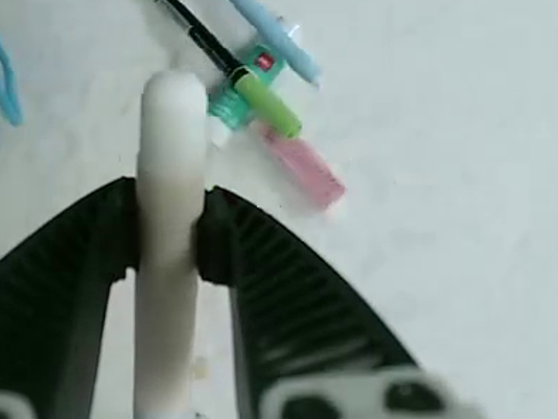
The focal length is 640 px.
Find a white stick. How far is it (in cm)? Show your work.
Pixel: (168, 273)
Edge pixels: (139, 263), (195, 265)
Size in the image = sqrt((195 - 139)^2 + (265 - 263)^2) = 56 px
Physical size ≈ 1.2 cm
Distance = focal length * physical size / size in the image = 640 * 1.2 / 56 = 13.7 cm
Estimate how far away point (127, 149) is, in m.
0.35
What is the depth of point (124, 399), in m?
0.32
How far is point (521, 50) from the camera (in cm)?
36.5
